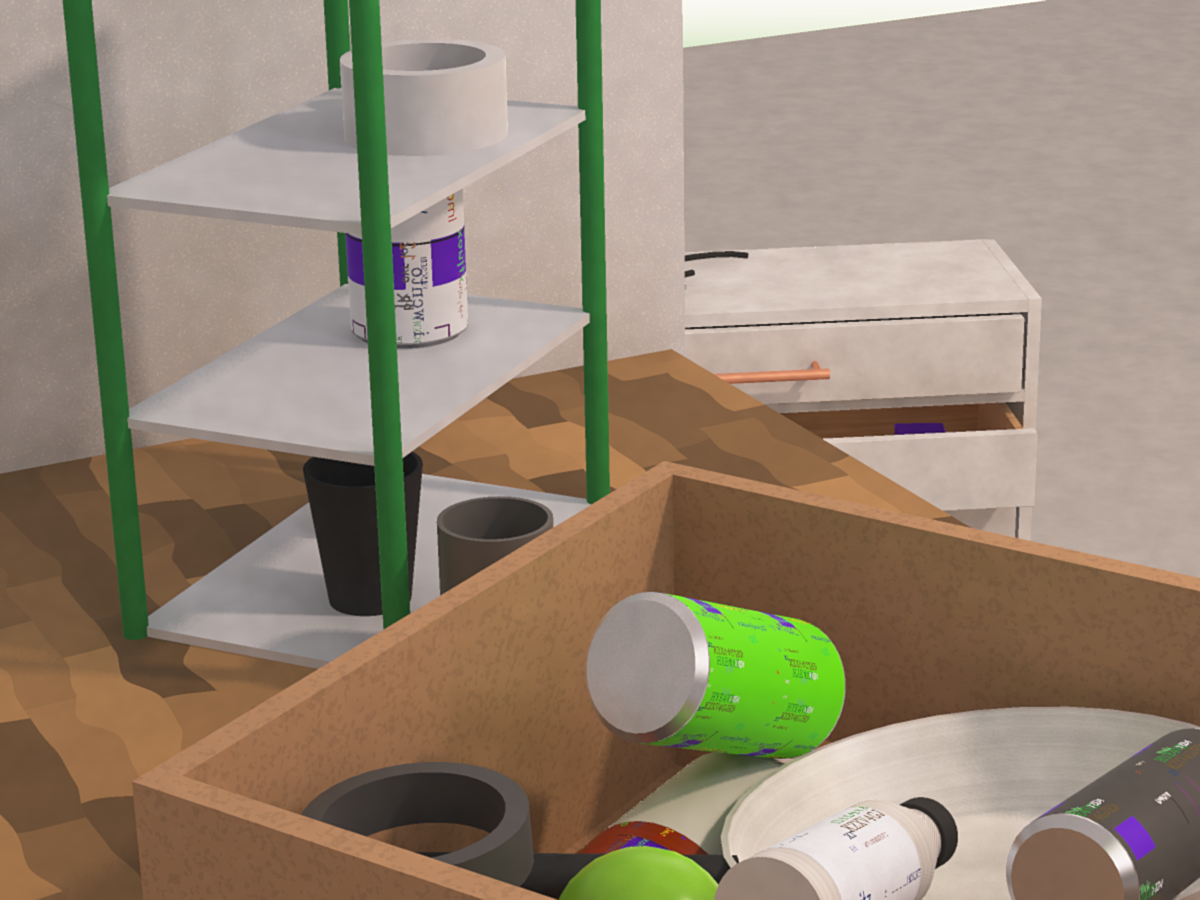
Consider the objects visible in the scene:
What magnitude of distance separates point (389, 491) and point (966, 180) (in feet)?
12.05

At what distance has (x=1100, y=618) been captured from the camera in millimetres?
1196

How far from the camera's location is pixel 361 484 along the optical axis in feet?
5.15

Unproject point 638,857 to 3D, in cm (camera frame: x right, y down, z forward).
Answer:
(1.5, 16.0, 100.6)

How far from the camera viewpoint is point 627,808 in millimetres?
1325

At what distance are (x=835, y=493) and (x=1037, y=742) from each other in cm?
53.9

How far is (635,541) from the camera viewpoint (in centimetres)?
128.8

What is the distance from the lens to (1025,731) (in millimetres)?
1204

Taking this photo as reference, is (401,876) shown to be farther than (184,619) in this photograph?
No

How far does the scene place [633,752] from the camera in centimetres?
132.7

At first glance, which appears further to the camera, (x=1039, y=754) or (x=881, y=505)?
(x=881, y=505)

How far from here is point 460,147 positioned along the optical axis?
4.954 ft

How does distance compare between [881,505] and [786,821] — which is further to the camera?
[881,505]

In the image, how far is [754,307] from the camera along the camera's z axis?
2.63 m

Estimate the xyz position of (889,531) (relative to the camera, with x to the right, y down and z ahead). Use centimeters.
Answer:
(14.1, 4.0, 124.6)

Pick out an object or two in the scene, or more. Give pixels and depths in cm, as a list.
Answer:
- bottle (852, 856): 96.0 cm
- can (713, 677): 110.0 cm

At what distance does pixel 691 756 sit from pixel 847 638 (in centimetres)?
13.0

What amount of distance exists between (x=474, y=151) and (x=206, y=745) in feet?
1.85
